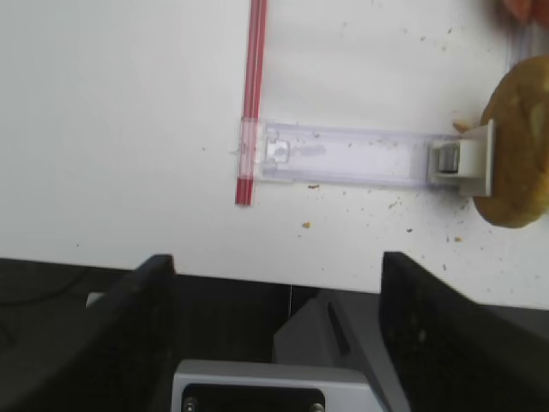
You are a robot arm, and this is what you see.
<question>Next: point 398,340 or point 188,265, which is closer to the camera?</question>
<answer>That's point 398,340.</answer>
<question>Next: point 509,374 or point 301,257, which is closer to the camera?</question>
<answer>That's point 509,374.</answer>
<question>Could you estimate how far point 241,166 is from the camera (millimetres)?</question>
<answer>Depth: 272mm.</answer>
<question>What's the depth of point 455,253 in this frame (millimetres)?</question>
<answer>Point 455,253 sits about 272mm away.</answer>
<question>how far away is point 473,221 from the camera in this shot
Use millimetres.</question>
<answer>272mm.</answer>
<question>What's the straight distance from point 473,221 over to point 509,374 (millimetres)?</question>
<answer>The distance is about 231mm.</answer>
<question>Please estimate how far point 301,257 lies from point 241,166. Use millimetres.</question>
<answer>My estimate is 71mm.</answer>
